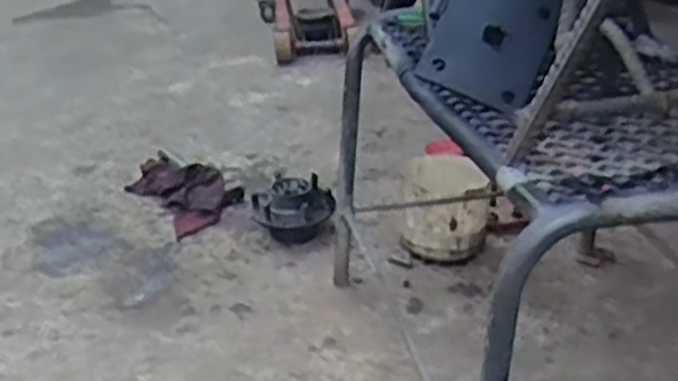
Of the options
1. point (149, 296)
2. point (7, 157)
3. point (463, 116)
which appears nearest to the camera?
point (463, 116)

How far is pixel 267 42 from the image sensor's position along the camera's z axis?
2417mm

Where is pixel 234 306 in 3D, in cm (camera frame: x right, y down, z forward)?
(-16.6, 18.3, 137.4)

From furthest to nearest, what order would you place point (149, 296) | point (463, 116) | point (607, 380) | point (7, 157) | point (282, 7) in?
point (282, 7) > point (7, 157) > point (149, 296) > point (607, 380) > point (463, 116)

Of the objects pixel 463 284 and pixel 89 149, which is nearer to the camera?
pixel 463 284

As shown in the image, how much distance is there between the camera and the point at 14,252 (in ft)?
5.03

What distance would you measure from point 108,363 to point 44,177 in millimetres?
661

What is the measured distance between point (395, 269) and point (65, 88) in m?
1.16

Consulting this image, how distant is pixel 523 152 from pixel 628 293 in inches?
26.33

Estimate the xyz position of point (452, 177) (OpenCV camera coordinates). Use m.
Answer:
(0.192, -0.021, 1.443)

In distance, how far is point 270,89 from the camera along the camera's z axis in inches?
83.83

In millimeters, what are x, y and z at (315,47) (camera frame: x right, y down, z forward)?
(-63, -388, 2324)

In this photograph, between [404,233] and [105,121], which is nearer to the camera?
[404,233]

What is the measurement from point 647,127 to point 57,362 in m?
0.88

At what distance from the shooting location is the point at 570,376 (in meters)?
1.20

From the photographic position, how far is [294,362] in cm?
125.4

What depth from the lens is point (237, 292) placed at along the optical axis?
140.9 cm

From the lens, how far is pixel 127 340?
1.30 metres

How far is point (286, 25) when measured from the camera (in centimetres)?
237.4

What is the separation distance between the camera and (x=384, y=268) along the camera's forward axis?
1448 mm

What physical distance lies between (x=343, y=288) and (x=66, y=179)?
710mm

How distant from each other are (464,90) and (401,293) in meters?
0.50

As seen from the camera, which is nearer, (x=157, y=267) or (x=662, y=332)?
(x=662, y=332)
